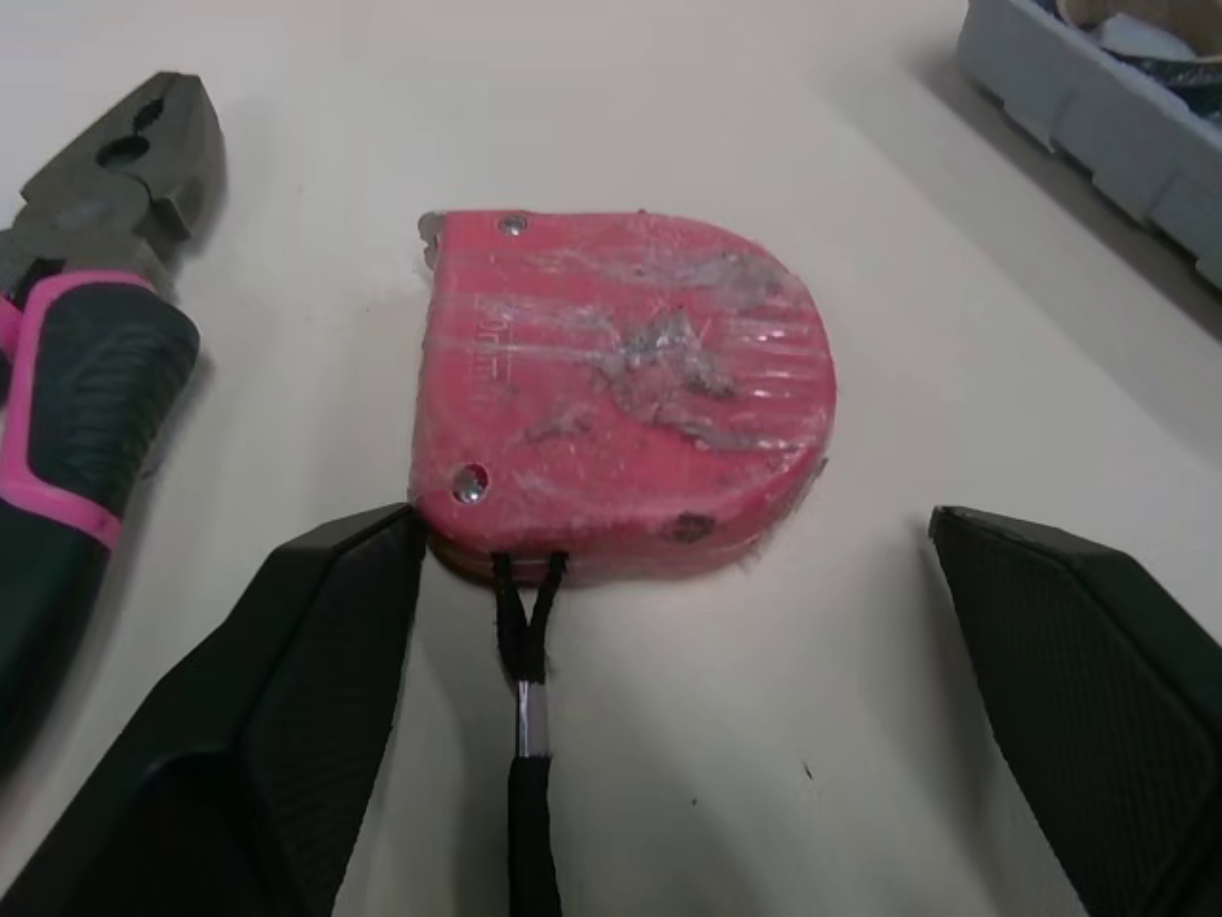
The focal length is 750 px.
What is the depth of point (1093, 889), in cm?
6.9
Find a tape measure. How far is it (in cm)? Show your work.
Position in the image: (631, 384)
Opposite edges: (418, 392), (834, 399)
Apparent size = sqrt((834 - 418)^2 + (399 - 392)^2) = 416 px
True size ≈ 5.4 cm
Depth = focal length * true size / apparent size = 750 * 5.4 / 416 = 9.7 cm
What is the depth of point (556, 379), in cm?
9.9
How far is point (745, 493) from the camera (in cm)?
9.0
